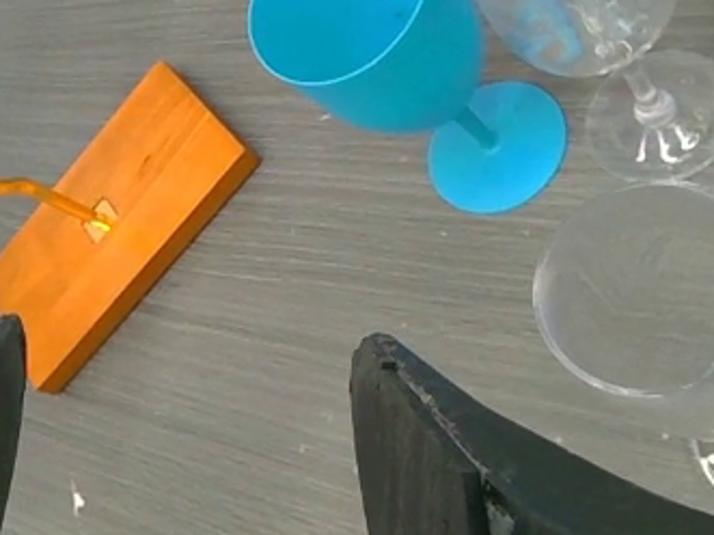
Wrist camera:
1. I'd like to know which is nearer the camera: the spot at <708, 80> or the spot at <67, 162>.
spot at <708, 80>
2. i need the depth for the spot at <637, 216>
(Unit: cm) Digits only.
23.8
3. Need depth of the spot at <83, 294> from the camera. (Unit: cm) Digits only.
59.8
